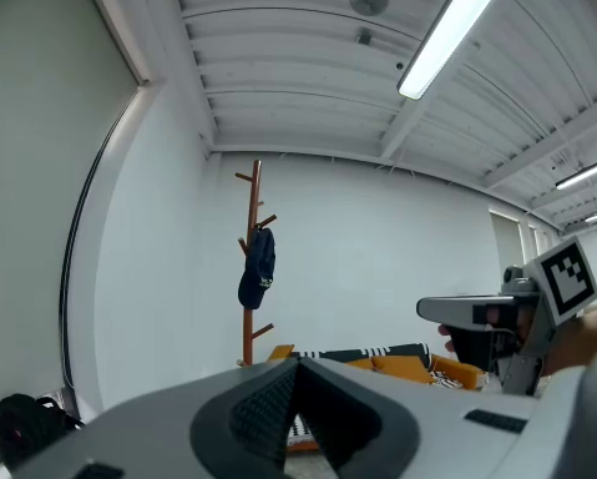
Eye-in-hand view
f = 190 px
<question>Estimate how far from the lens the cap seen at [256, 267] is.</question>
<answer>57.6 cm</answer>
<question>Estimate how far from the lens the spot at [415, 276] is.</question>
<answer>179.2 cm</answer>
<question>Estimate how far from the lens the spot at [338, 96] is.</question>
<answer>146.7 cm</answer>
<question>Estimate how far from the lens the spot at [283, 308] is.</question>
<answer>158.4 cm</answer>
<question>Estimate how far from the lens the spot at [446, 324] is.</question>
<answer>15.2 cm</answer>
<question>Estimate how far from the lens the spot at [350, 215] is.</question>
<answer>189.9 cm</answer>
